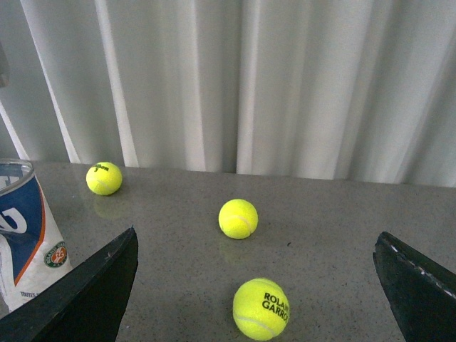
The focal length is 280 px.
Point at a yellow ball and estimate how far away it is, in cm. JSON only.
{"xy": [103, 178], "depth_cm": 56.2}
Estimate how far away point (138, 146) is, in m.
0.669
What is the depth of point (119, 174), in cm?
59.6
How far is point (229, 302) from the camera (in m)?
0.386
